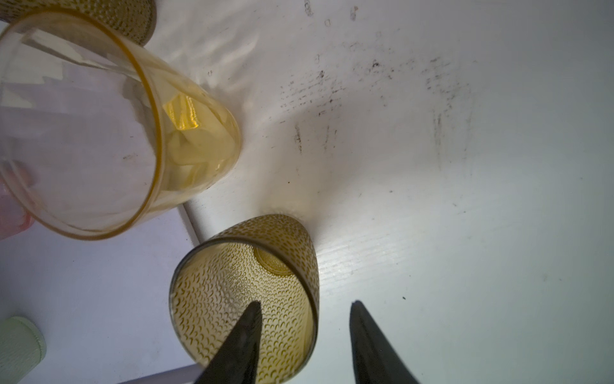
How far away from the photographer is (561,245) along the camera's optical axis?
0.144 metres

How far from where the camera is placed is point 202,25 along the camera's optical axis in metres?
0.156

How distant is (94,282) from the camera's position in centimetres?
20.4

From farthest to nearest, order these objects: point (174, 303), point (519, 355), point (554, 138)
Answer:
point (519, 355) → point (554, 138) → point (174, 303)

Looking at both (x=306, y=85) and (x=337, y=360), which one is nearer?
(x=306, y=85)

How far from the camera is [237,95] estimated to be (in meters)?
0.160

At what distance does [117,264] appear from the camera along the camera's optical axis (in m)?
0.197

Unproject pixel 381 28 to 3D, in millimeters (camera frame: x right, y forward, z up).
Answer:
(49, 140, 97)

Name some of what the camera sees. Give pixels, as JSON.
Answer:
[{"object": "upright brown glass", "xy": [232, 292]}]

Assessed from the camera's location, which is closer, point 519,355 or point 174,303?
point 174,303

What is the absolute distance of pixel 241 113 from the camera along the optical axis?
0.531 feet

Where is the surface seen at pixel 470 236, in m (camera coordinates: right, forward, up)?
(0.116, 0.152, -0.032)

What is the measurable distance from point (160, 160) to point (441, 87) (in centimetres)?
16.3

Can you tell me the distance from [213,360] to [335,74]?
0.508 feet

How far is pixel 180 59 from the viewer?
0.162 m

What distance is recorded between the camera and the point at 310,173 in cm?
16.1

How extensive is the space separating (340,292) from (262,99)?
0.152 m

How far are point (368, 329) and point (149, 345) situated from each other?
0.237m
